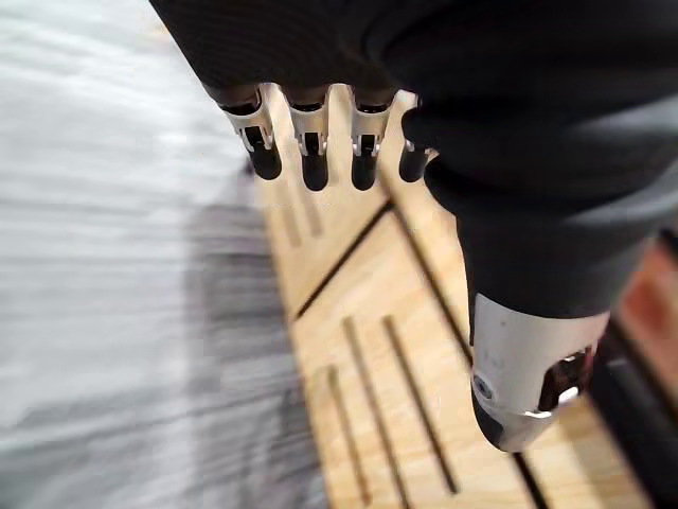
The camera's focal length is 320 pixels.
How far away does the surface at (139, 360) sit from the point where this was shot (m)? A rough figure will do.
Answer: 0.60 m.
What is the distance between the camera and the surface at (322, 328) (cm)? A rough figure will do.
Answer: 60 cm.
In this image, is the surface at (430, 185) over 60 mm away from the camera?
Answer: Yes.
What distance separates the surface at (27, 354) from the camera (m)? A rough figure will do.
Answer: 0.53 m.
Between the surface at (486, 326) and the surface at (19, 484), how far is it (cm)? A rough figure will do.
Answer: 68 cm.
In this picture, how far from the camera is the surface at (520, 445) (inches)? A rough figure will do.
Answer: 4 in.
